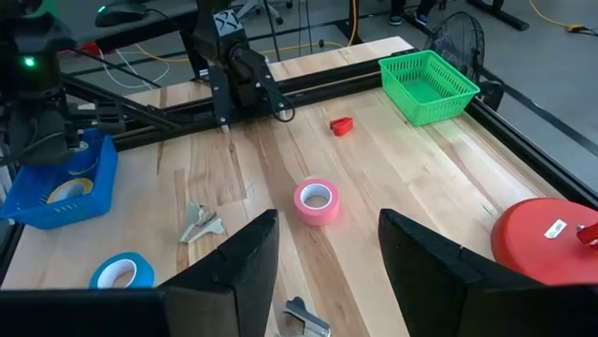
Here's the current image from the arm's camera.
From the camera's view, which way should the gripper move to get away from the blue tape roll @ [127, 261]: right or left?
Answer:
right
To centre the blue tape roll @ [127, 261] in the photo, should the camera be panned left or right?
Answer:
left
